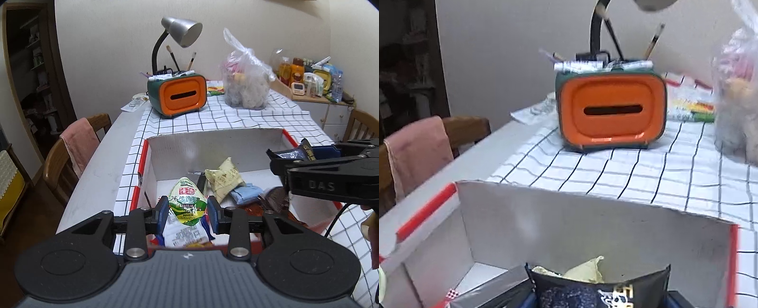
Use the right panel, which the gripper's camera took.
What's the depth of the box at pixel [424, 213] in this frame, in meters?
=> Its depth is about 0.320m.
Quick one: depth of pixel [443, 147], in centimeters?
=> Close to 79.8cm.
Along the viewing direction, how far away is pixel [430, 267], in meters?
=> That's 0.325m.
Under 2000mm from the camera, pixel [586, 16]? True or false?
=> True
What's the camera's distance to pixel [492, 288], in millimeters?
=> Maybe 313mm.
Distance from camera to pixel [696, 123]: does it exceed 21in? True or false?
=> True
